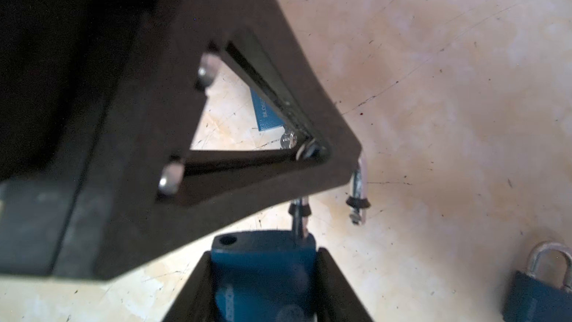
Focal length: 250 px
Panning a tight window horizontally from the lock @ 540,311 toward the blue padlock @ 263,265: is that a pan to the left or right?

left

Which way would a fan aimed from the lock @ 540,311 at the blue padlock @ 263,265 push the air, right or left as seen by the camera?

left

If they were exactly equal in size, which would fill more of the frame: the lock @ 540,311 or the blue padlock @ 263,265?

the blue padlock

